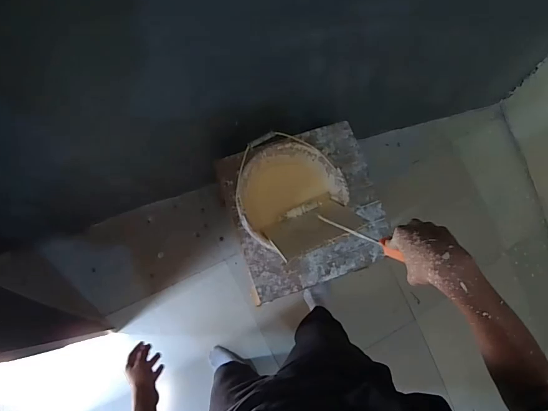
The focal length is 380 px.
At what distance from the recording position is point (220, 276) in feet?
4.95

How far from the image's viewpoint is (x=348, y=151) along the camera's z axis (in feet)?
3.83

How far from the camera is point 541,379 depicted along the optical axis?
1.109ft

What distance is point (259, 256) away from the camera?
1.10 m

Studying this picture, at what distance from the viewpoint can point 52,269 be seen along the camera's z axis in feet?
4.69

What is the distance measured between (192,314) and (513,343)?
51.19 inches

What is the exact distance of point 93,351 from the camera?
132.5 cm

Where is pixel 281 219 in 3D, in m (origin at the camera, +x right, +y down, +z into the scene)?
(0.020, 0.036, 0.981)

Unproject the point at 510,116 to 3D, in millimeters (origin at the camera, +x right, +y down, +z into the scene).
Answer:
(1220, -452, 1655)

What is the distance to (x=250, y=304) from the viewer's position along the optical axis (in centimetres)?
147.2

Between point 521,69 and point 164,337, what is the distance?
1.96 meters

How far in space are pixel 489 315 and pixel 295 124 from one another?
84.1 cm

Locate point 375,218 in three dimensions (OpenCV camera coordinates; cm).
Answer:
(31.2, 3.9, 115.0)

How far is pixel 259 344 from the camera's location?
1.45 meters

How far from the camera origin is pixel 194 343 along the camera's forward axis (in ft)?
4.70
